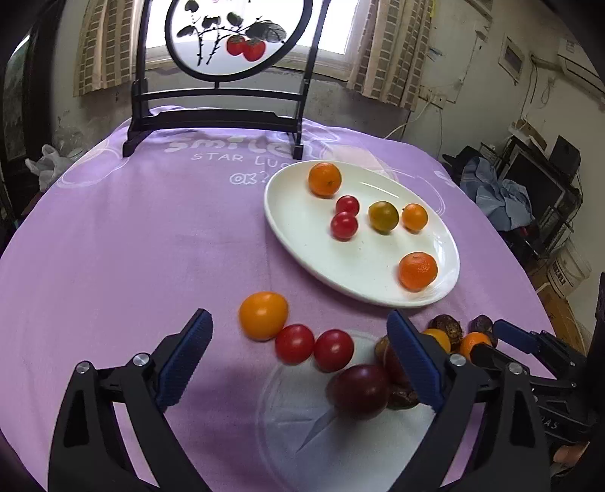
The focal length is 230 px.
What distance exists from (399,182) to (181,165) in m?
0.389

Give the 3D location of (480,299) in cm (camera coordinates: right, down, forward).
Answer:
(24.9, 6.8, 24.2)

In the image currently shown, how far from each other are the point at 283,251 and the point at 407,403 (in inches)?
7.18

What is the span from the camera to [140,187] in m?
0.261

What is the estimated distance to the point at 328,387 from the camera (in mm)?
153

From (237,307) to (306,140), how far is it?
1.351ft

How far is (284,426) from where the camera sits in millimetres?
127

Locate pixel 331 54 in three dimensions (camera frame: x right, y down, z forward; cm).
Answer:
(14.4, -87.8, 76.8)

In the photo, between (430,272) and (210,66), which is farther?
(210,66)

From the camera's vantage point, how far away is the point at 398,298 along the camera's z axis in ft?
0.703

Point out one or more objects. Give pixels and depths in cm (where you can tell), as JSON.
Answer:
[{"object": "purple cloth", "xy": [132, 235], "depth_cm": 20.8}, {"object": "orange tomato", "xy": [262, 313], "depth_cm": 15.8}, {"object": "dark plum", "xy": [359, 392], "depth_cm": 12.3}, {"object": "black stand", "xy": [227, 34]}, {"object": "white plate", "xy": [298, 211], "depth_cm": 28.1}]

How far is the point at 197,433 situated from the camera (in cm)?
10.9

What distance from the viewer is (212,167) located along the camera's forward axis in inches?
12.63

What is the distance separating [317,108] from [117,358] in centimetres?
113.5

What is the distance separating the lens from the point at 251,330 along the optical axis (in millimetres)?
156

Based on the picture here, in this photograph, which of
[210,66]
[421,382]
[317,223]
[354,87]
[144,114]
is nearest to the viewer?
[421,382]

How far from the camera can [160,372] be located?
0.063 metres

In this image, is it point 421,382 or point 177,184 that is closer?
point 421,382
